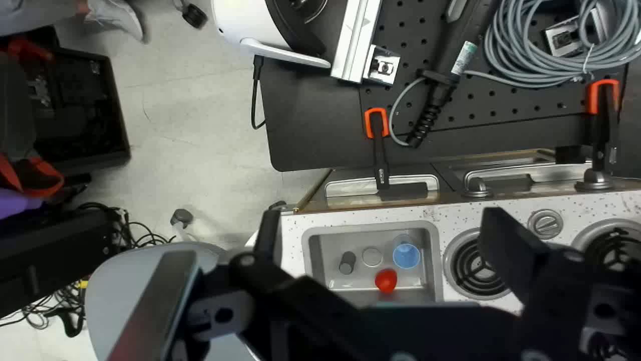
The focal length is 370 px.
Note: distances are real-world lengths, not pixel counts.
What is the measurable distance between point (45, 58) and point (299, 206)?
945mm

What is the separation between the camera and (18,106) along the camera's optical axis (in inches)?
38.72

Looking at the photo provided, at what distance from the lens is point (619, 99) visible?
1.451ft

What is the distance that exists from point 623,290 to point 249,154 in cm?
125.6

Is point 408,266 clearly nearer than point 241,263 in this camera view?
No

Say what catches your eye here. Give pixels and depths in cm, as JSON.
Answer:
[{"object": "small bright red ball", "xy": [385, 281], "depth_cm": 74.4}, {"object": "rectangular grey sink", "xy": [367, 229], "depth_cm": 68.8}]

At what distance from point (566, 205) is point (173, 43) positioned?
4.094 feet

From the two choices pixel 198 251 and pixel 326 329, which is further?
pixel 198 251

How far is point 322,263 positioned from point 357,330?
72.4cm

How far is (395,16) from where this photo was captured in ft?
1.545

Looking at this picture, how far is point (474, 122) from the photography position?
0.481 meters

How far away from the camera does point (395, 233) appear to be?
753mm

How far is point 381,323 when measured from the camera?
0.262 ft

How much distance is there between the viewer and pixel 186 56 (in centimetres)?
127.9

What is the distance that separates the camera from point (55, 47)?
113.5 centimetres

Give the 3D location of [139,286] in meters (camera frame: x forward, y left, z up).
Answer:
(0.944, 0.462, -0.270)

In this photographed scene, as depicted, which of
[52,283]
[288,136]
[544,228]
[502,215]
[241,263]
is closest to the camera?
[241,263]

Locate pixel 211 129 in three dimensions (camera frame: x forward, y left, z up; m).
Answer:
(1.320, 0.391, 0.184)
